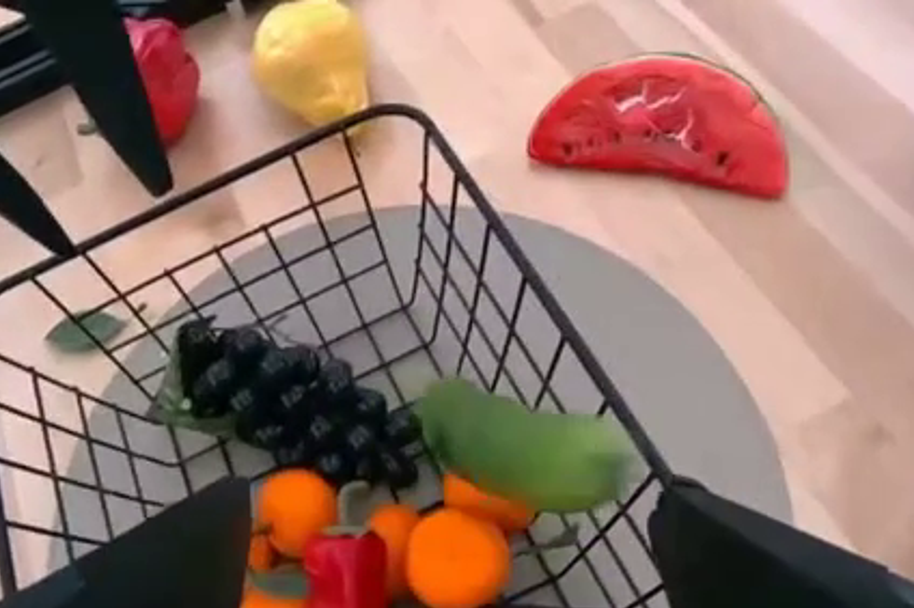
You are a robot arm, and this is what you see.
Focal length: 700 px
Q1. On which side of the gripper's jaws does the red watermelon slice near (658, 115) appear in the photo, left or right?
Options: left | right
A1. right

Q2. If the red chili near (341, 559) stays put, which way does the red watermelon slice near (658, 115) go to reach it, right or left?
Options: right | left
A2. left

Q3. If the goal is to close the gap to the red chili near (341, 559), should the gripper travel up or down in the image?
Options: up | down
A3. down

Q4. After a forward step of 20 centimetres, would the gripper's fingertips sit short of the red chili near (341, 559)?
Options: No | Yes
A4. No

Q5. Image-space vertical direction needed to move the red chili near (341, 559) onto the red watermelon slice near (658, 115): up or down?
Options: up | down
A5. up

